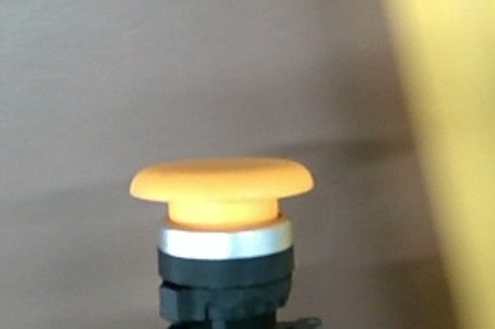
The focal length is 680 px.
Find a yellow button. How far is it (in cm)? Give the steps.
Position in the image: (210, 195)
Edge pixels: (132, 194), (294, 194)
Apparent size = 294 - 132 = 162 px
Physical size ≈ 3.5 cm
Depth = focal length · physical size / apparent size = 680 · 3.5 / 162 = 14.7 cm
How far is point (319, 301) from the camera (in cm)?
22.1
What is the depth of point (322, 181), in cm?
21.6
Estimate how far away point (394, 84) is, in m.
0.212
